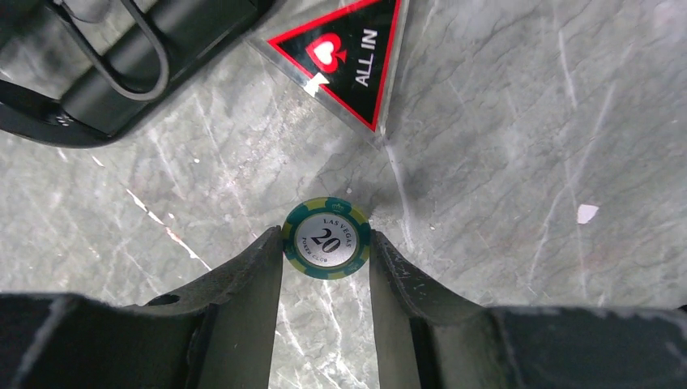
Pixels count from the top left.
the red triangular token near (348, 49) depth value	137 millimeters
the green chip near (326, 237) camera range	149 millimeters
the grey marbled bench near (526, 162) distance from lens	152 millimeters
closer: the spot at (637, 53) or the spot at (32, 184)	The spot at (637, 53)
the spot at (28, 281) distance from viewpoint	214 millimeters
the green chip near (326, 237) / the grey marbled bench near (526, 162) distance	93 millimeters
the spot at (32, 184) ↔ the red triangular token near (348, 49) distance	184 millimeters
